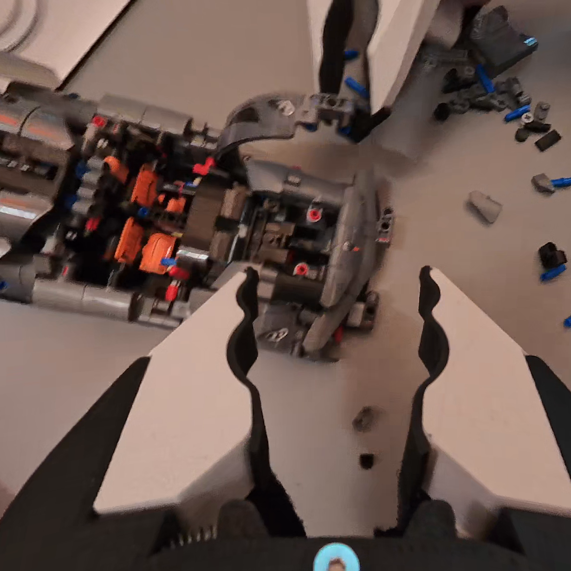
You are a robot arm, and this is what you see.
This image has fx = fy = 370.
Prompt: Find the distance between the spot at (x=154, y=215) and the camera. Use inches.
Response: 8.9 in or so.

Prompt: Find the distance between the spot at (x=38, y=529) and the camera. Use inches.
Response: 2.4 in or so.

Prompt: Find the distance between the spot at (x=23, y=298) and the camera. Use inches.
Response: 8.7 in or so.

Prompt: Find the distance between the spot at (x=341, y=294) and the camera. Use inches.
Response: 7.7 in or so.

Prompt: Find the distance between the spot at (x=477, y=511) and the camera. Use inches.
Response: 2.2 in or so.

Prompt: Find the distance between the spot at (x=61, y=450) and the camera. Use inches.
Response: 2.9 in or so.

